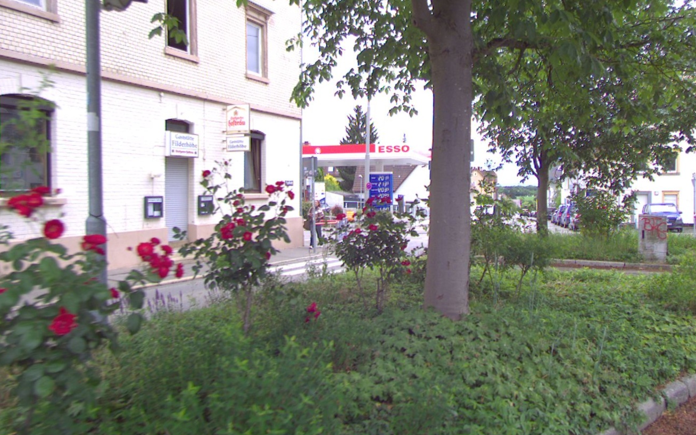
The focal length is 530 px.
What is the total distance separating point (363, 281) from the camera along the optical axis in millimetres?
6999

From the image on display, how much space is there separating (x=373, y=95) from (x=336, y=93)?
80 cm

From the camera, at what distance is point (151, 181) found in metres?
12.8

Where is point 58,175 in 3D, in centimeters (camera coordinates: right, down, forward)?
(-586, -83, 1076)

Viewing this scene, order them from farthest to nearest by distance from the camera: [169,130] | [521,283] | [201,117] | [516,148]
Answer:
[516,148] → [201,117] → [169,130] → [521,283]

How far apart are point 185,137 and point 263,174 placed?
3.70 metres

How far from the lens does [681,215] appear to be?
32.9m

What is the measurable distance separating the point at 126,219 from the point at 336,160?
28925 millimetres

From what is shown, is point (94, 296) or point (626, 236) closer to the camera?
point (94, 296)

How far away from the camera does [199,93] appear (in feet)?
45.7

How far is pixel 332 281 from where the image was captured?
23.2 feet

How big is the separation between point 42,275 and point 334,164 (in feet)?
121

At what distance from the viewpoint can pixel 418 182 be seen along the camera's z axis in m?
70.4

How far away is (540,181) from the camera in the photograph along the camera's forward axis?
594 inches

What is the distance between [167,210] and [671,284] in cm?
1112

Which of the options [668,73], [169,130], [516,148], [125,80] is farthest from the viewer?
[516,148]

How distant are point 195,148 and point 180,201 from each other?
141cm

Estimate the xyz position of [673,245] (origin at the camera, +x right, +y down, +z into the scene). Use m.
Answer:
(7.81, 0.63, 12.57)

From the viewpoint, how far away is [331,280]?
7204 millimetres

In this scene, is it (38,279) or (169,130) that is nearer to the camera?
(38,279)

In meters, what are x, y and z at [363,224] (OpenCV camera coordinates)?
(0.17, 0.08, 5.84)

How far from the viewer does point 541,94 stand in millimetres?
7640

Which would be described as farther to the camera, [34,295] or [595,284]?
[34,295]
